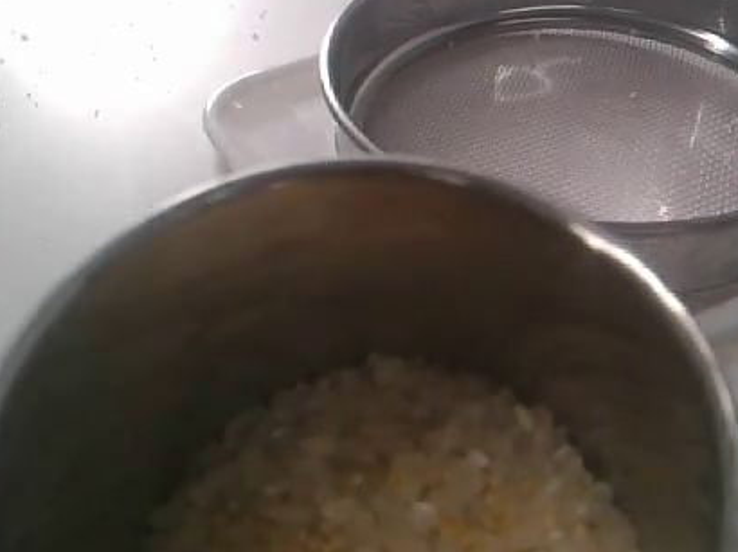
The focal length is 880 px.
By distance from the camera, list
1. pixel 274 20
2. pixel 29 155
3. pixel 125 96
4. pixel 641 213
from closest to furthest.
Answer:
pixel 641 213
pixel 29 155
pixel 125 96
pixel 274 20

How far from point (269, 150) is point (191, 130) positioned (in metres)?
0.043

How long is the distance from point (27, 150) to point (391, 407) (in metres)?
0.342

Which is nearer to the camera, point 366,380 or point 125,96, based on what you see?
point 366,380

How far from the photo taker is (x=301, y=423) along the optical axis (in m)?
0.108

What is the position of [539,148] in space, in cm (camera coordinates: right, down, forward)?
(7.4, -5.6, 38.3)

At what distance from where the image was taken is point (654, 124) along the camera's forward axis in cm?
38.8

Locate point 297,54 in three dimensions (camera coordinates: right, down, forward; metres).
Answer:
(-0.036, -0.113, 0.446)

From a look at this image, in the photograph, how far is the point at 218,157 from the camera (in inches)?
15.50

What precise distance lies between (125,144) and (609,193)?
21.5cm

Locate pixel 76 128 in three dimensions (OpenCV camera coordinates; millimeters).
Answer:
(-136, -69, 411)

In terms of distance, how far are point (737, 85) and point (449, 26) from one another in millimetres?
137

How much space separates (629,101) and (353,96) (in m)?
0.127

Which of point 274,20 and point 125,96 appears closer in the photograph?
point 125,96

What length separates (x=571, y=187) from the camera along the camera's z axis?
0.365m

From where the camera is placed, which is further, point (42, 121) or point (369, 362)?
point (42, 121)

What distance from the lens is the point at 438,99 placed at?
15.99 inches

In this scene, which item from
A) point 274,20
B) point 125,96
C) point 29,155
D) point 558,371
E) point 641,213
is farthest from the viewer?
point 274,20

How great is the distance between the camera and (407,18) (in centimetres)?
41.3

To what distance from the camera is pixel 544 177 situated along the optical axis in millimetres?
370

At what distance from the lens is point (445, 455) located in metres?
0.096

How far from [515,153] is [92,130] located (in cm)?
19.4

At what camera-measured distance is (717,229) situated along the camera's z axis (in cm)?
27.1
